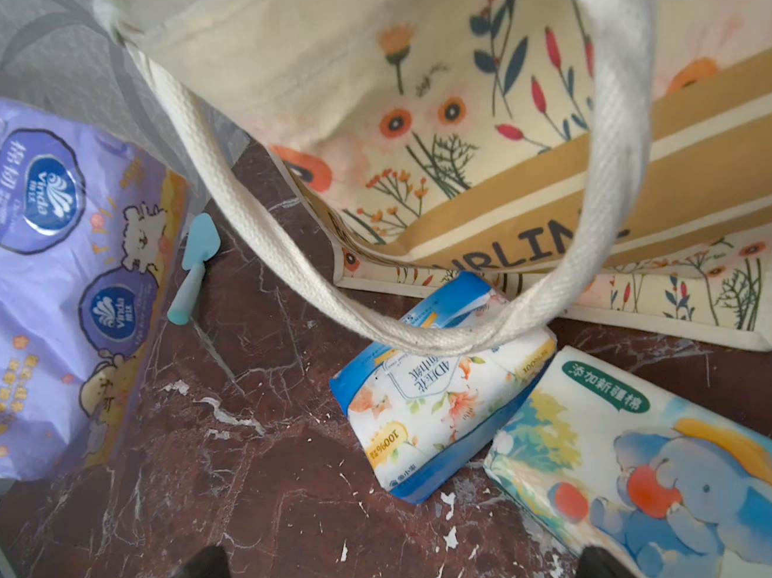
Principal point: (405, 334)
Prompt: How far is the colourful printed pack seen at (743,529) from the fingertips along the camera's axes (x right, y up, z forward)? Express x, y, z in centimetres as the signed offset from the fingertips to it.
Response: (14.2, -2.4, 6.9)

